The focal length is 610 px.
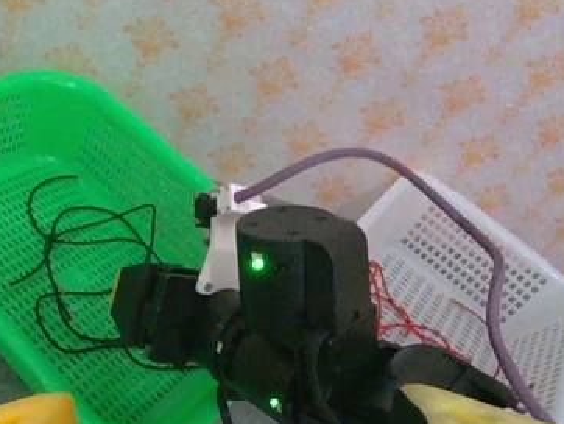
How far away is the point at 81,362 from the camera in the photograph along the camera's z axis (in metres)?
0.516

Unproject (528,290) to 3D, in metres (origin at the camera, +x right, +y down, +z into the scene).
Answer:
(0.303, 0.097, 0.789)

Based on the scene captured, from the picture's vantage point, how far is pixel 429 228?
0.819 meters

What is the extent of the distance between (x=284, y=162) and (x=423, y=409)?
0.694 meters

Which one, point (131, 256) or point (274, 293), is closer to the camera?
point (274, 293)

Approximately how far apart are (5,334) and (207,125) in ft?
1.245

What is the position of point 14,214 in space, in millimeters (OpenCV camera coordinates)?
(-265, 3, 586)

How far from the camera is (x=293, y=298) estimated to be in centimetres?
32.2

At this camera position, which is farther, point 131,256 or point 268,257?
point 131,256

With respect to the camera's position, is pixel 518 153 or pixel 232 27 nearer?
pixel 232 27

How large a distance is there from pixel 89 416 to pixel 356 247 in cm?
21.1

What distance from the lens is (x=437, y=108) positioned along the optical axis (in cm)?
73.8

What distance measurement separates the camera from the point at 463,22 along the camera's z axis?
66.2 cm

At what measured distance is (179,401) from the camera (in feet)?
1.734

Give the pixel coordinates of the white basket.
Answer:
(513, 286)

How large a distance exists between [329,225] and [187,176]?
298 millimetres

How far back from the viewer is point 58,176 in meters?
0.643

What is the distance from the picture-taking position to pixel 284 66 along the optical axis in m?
0.674
